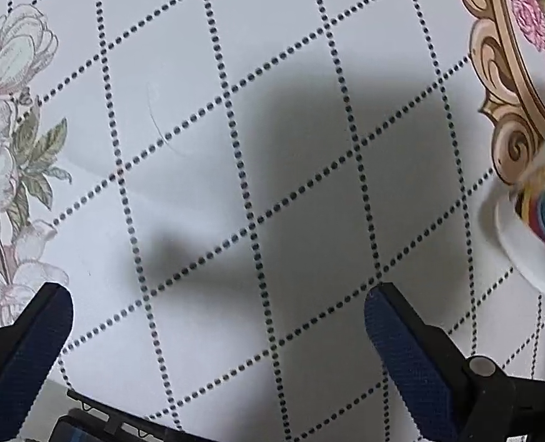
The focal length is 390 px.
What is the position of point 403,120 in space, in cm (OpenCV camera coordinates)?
(6.7, -4.8, 17.9)

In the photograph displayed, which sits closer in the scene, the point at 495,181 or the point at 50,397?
the point at 495,181

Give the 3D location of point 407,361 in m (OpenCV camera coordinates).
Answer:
(0.036, 0.037, 0.092)

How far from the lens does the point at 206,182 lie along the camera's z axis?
17.3 centimetres

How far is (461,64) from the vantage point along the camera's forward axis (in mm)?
180

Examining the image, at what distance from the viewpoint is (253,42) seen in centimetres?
16.9

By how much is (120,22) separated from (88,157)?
71 millimetres

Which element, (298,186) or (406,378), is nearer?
(406,378)

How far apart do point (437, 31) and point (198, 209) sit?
0.520 ft

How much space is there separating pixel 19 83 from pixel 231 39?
115 millimetres

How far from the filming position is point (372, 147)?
0.179 meters

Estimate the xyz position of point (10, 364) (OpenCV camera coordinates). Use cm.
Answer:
(-5.6, 3.5, 6.7)

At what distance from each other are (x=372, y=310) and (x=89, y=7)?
0.191 meters

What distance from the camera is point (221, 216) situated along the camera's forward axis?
0.175m

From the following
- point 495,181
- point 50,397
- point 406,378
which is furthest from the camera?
point 50,397

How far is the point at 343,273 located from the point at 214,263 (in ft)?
0.203

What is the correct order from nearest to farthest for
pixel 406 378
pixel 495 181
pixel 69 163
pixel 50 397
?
1. pixel 406 378
2. pixel 69 163
3. pixel 495 181
4. pixel 50 397

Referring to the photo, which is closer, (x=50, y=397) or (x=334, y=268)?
(x=334, y=268)

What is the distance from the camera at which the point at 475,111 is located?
0.601 feet

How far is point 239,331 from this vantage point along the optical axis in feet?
0.594

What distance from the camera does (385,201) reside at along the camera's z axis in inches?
7.16

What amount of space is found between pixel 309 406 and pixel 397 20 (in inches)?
8.15

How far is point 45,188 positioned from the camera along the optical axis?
166 millimetres
